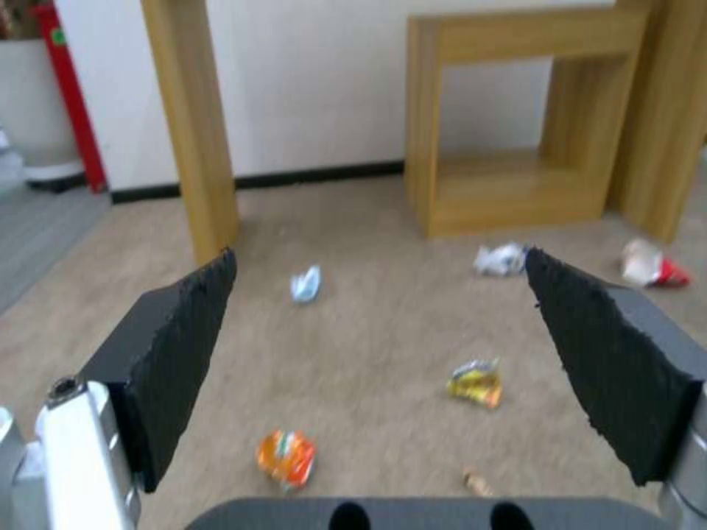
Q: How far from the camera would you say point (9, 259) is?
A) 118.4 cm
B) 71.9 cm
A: A
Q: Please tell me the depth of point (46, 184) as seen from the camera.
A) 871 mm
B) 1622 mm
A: B
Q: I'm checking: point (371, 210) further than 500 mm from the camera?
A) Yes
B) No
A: A
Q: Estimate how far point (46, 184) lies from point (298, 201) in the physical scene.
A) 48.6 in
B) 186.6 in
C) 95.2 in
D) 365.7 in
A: A
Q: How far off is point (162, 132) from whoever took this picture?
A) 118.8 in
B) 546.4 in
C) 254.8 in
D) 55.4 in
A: D
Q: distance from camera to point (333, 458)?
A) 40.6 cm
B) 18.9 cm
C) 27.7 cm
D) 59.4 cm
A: D
